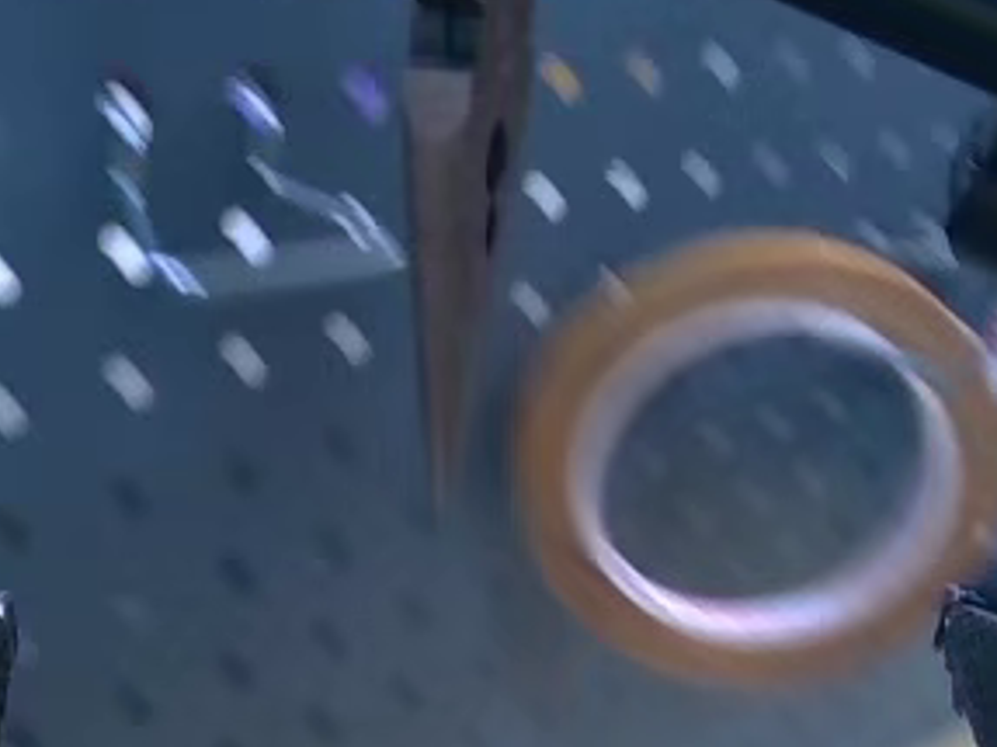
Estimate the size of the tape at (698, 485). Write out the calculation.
True size ≈ 9.8 cm
Edges: (532, 552), (987, 370)
Apparent size = √((987 - 532)² + (552 - 370)²) = 490 px
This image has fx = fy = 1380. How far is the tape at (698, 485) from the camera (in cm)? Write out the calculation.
Depth = focal length × true size / apparent size = 1380 × 9.8 / 490 = 27.6 cm
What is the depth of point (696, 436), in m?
0.331
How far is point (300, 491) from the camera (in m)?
0.266
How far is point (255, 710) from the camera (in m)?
0.289
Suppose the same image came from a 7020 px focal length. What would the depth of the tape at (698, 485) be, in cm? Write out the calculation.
Depth = focal length × true size / apparent size = 7020 × 9.8 / 490 = 140.4 cm
